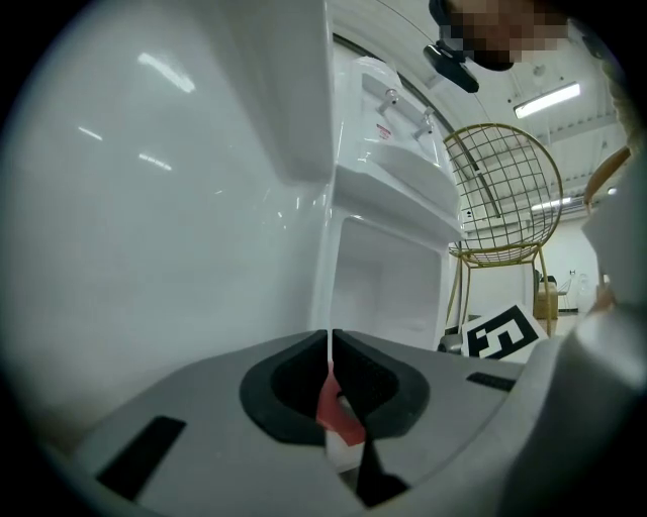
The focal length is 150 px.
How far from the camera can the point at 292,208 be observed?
0.387 feet

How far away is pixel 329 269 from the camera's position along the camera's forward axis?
6.49 inches

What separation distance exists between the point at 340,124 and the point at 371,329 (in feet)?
1.380

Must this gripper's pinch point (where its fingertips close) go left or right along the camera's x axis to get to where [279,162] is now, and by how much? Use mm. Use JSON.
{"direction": "left", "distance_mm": 40}

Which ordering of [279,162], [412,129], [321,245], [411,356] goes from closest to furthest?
[411,356]
[279,162]
[321,245]
[412,129]

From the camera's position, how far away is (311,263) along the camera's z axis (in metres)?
0.118

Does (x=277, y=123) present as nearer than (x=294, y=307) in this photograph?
Yes

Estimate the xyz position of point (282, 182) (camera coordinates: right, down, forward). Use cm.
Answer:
(-3.2, -5.7, 10.7)

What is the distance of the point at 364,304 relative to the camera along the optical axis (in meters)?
0.365

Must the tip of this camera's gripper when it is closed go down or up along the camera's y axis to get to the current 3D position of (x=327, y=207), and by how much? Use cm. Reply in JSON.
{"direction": "up", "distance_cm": 9.6}

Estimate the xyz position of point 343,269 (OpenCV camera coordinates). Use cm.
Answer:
(4.3, 3.0, 35.6)

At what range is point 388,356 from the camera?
0.216 feet

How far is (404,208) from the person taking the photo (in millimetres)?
194

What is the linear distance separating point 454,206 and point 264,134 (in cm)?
28.2

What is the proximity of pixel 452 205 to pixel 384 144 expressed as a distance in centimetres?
15.3

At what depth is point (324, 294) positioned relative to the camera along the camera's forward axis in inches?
6.24

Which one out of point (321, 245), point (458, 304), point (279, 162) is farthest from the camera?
point (458, 304)

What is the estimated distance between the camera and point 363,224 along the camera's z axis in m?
0.198

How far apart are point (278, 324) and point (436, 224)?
0.862ft

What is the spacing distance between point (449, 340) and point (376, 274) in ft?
0.925

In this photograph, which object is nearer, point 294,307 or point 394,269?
point 294,307

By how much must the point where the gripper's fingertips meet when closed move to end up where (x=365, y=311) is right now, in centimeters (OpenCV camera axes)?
(9.3, 8.5, 25.3)

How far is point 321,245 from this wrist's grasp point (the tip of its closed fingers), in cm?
6.5

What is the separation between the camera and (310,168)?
4.59 inches

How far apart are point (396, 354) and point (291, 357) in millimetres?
54

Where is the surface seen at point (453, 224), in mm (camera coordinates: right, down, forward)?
(219, -55, 213)

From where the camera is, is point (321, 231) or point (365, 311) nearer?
point (321, 231)
